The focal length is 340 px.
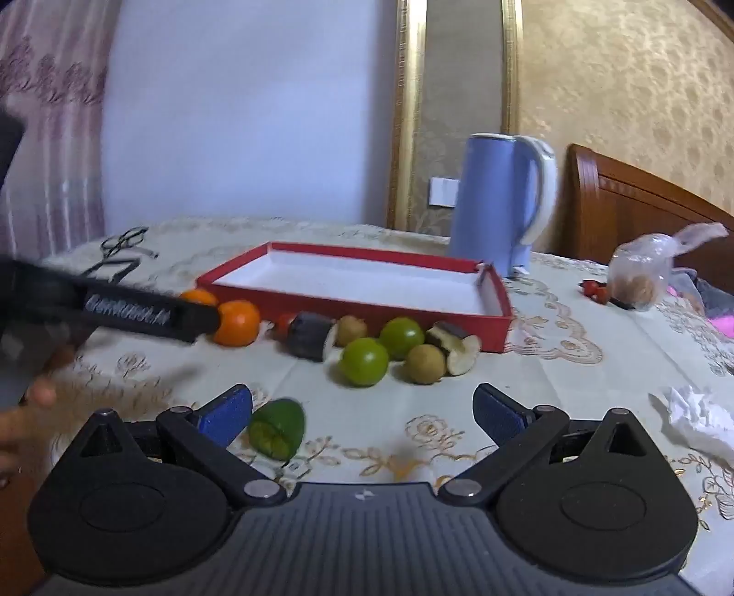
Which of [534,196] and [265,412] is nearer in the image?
[265,412]

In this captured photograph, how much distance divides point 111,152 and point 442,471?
1623 millimetres

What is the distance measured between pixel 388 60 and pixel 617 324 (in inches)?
42.56

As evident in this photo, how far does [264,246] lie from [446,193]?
0.736 m

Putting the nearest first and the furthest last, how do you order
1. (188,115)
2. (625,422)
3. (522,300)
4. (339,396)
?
(625,422)
(339,396)
(522,300)
(188,115)

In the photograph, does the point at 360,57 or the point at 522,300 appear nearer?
the point at 522,300

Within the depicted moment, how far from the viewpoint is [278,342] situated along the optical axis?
29.3 centimetres

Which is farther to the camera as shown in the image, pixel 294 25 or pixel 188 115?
pixel 188 115

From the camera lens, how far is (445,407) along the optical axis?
0.222m

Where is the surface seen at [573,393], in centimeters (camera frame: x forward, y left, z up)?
(23.3, -16.9, -7.0)

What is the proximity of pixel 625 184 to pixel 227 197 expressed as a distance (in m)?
1.496

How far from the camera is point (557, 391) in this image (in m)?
0.236

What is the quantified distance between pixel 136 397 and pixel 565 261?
80.7 cm

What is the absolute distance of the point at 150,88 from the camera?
3.209 feet

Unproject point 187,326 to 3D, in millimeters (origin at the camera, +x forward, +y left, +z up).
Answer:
(151, 85, -10)

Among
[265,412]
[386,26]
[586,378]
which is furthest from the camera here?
[386,26]

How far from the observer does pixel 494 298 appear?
0.378m

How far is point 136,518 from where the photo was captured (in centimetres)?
4.0

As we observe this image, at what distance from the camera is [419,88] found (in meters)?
0.920

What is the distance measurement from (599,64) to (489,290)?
128.7 cm

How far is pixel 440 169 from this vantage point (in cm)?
101.4

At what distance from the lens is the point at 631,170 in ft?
3.104

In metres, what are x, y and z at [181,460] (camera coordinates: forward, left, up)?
(0.071, 0.045, -0.039)
